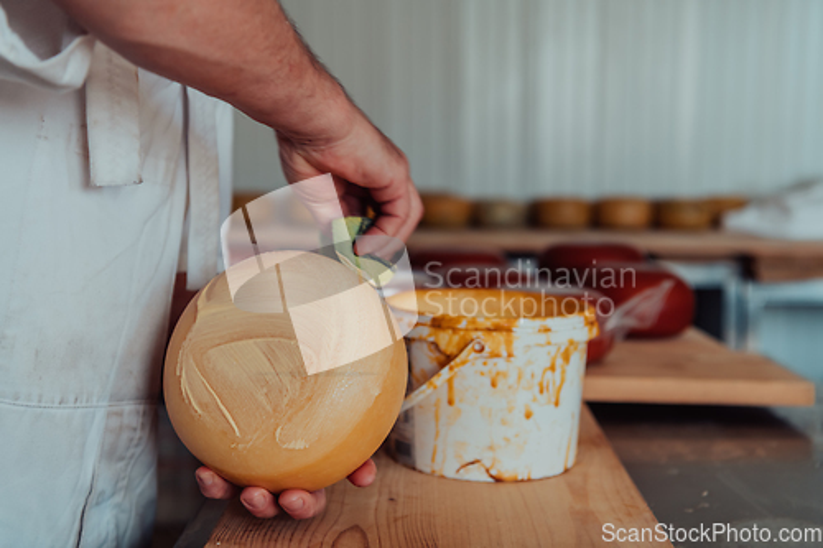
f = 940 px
the cheese mold bucket at x=492, y=384 real width = 21.3 cm
the round cheese wheel at x=274, y=382_width = 20.2 cm
the wooden board at x=692, y=376 z-depth = 123.7 cm
